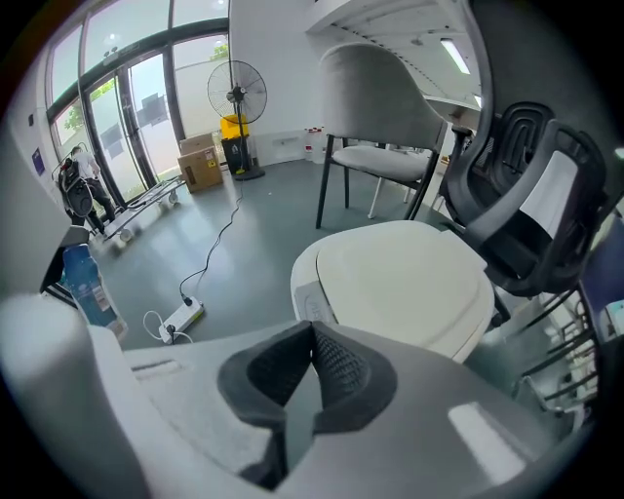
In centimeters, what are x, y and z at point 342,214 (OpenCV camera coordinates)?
(20.8, -24.8, 101.6)

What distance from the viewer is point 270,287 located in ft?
2.00

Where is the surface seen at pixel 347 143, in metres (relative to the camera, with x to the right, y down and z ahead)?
(0.194, -0.600, 0.717)

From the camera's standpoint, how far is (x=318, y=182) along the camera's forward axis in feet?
4.90

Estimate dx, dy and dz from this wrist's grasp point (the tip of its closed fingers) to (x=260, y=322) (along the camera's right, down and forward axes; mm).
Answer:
(-189, 218, 397)

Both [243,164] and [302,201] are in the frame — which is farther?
[243,164]

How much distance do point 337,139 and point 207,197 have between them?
202.9 centimetres

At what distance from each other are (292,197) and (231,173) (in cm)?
147.9

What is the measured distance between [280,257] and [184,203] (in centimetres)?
155.3

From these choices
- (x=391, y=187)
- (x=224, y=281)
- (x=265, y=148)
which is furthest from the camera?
(x=265, y=148)

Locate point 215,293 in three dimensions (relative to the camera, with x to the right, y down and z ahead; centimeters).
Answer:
(-43.7, 19.8, 58.0)

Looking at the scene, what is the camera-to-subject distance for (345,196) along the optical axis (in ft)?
3.31

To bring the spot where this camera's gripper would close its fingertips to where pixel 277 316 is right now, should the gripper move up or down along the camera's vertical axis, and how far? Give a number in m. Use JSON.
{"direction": "down", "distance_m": 0.198}

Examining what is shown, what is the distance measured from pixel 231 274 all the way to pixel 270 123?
249.4cm

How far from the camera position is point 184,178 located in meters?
1.40

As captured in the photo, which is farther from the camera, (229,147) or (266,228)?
(229,147)

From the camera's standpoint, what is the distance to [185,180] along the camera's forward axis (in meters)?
1.42

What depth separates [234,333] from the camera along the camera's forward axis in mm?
468

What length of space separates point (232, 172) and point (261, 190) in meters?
1.08

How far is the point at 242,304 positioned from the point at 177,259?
0.60m

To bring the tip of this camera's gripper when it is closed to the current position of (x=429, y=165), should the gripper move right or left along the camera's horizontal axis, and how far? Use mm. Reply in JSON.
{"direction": "right", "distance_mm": 409}

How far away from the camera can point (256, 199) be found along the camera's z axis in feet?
4.07

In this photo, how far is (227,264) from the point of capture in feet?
2.30

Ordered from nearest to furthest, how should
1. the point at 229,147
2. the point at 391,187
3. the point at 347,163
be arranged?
the point at 347,163, the point at 391,187, the point at 229,147

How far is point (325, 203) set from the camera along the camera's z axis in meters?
1.15

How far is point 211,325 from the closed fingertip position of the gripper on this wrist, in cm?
59.9

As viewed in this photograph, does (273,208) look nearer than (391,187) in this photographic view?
Yes
